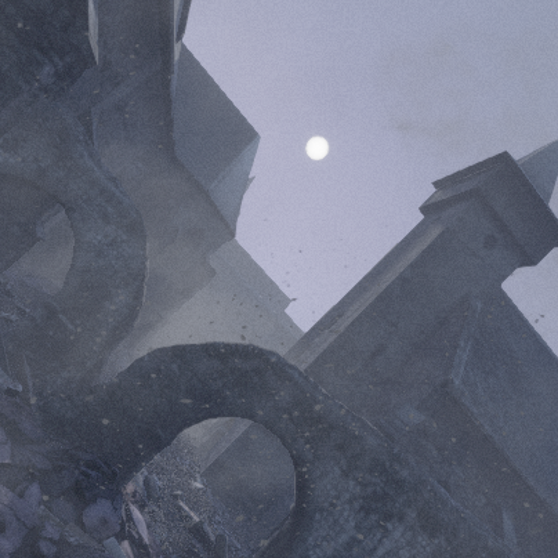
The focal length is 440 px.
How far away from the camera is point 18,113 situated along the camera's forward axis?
6.63 m

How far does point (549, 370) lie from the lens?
17.7 m

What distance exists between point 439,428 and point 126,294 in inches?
379

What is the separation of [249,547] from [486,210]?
1390 centimetres

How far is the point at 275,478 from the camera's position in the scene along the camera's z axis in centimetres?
1390

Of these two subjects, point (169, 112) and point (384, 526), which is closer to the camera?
point (384, 526)

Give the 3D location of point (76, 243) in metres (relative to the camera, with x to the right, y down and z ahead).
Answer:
(-4.02, -0.67, 8.83)

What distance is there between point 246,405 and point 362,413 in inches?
308

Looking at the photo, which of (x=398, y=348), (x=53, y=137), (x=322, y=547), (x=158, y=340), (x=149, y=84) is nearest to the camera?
(x=322, y=547)

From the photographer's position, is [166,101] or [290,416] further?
[166,101]

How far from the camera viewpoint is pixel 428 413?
41.6 ft

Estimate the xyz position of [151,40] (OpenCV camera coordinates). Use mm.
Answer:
(-2852, -5279, 10247)

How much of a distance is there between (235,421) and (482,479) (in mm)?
8022

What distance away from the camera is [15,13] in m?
6.27

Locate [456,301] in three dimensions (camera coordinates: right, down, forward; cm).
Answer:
(639, 88, 1588)

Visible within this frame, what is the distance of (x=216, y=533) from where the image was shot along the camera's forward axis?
9.72 metres

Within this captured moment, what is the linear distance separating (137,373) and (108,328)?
4.98 ft

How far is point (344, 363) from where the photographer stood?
14721mm

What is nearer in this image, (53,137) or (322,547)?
(322,547)

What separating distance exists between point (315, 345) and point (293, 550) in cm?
836

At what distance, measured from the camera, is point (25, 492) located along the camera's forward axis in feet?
16.9

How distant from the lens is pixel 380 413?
45.0 ft

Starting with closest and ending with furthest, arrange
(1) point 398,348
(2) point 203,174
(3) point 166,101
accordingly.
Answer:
1. (3) point 166,101
2. (1) point 398,348
3. (2) point 203,174
